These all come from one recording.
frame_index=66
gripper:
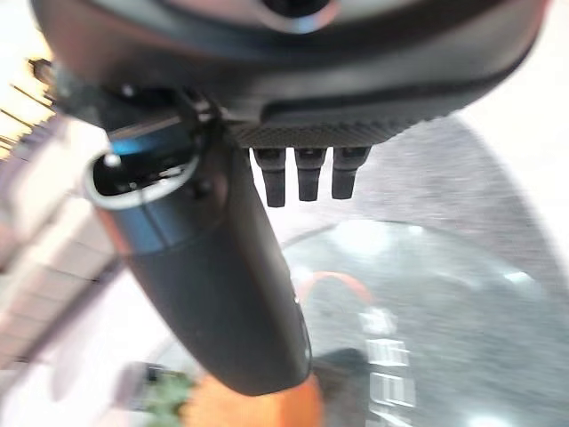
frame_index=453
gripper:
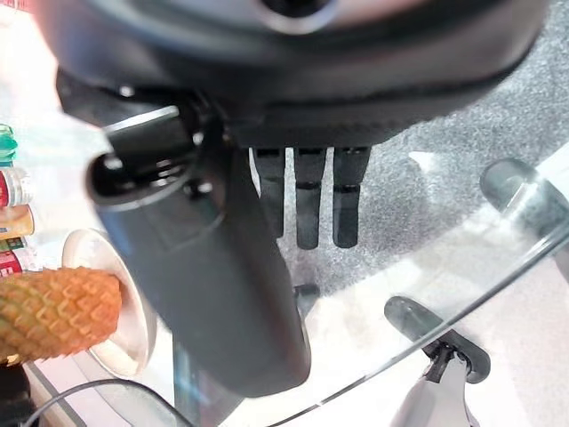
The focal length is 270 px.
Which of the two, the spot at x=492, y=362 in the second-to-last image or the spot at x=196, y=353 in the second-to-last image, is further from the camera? spot at x=492, y=362 in the second-to-last image
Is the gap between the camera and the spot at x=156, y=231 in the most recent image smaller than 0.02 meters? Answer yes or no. No
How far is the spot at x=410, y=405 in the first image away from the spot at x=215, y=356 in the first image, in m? 0.214
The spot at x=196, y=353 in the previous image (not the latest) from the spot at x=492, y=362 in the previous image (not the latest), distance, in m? 0.219
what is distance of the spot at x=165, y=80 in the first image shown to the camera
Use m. 0.047
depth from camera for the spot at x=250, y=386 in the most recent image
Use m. 0.093
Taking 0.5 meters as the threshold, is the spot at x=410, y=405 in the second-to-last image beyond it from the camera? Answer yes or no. No
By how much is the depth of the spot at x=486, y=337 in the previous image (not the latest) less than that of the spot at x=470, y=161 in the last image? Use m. 0.306
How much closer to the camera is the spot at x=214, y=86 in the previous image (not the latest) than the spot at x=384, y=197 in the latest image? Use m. 0.552
